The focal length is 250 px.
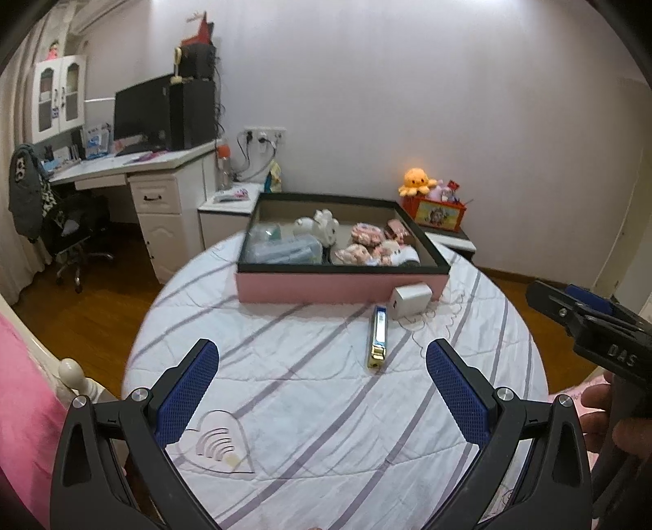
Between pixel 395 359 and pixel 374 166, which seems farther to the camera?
pixel 374 166

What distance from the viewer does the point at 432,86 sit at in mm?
1001

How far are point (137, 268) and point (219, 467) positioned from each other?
1.663 metres

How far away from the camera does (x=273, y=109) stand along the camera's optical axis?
3.837 ft

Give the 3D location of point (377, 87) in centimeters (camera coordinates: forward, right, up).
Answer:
(105.4, 30.5, 95.3)

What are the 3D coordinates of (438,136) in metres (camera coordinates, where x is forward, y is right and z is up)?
(1.168, 0.670, 0.744)

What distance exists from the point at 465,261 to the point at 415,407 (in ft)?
1.079

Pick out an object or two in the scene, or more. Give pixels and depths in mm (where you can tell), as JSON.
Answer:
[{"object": "white plush toy", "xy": [319, 226], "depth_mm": 364}, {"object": "pink box", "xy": [327, 288], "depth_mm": 300}, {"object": "office chair", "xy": [77, 228]}, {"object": "round worktop", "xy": [284, 391], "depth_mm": 213}, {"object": "small white cube-shaped box", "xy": [409, 300], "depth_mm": 288}, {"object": "white desk", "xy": [163, 171], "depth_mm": 881}]

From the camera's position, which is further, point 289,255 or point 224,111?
point 224,111

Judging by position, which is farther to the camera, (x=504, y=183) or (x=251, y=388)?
(x=504, y=183)

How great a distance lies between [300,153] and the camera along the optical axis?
1.315 meters

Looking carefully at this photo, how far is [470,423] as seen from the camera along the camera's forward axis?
6.2 cm

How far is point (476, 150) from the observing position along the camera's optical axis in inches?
45.93

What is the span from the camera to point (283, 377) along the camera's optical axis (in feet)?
0.745

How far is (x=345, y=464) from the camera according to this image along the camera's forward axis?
16.0cm

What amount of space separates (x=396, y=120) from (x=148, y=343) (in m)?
1.420

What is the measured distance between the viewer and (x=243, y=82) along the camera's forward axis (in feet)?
3.505

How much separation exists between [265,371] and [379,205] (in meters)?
0.386
